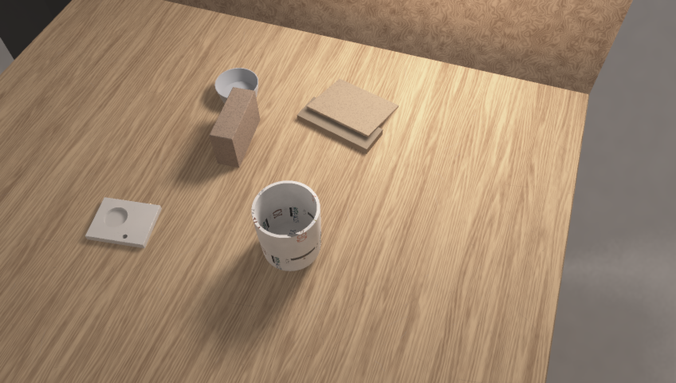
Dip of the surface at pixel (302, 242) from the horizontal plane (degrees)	89
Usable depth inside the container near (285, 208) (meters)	0.087
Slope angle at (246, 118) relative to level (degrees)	89
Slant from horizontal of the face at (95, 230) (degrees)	0
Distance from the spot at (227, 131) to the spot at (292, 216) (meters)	0.152
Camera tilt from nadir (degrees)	35
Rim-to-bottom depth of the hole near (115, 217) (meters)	0.006
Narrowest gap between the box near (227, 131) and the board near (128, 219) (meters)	0.105
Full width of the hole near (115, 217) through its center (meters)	0.032
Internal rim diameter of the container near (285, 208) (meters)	0.076
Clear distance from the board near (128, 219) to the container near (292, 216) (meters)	0.154
